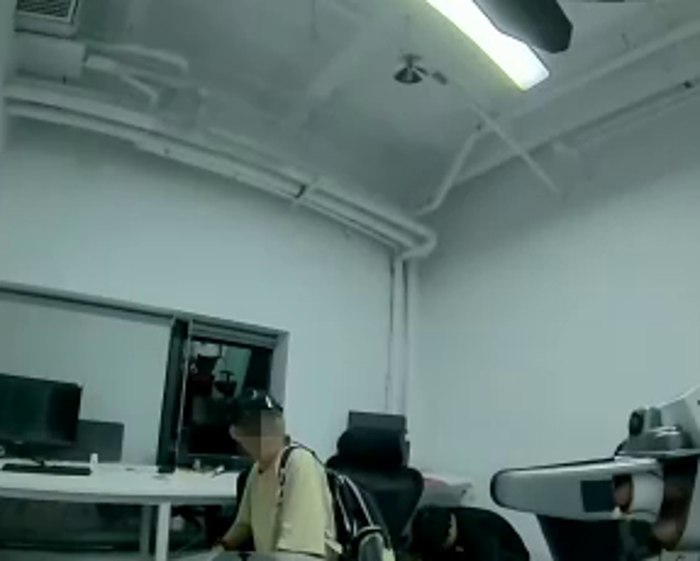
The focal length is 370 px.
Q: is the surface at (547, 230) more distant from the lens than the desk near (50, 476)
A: yes
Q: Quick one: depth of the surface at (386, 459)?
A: approx. 1.41 meters
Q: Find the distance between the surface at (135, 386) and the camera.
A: approx. 2.00 meters
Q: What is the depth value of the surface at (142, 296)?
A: approx. 2.09 meters
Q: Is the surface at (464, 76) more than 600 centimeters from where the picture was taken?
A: no
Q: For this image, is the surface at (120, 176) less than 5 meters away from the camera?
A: yes
